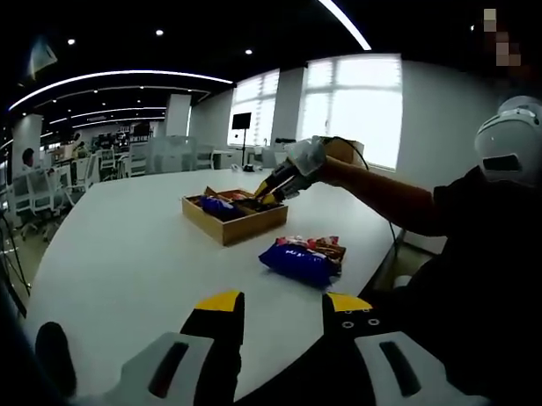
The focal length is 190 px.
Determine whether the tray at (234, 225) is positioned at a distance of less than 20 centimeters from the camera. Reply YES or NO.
NO
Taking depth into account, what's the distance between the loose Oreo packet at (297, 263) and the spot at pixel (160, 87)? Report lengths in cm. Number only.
553.3
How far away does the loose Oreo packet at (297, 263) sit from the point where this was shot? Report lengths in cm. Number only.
25.8
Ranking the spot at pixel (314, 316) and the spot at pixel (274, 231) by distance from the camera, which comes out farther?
spot at pixel (274, 231)
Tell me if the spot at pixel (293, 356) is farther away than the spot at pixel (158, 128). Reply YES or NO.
NO
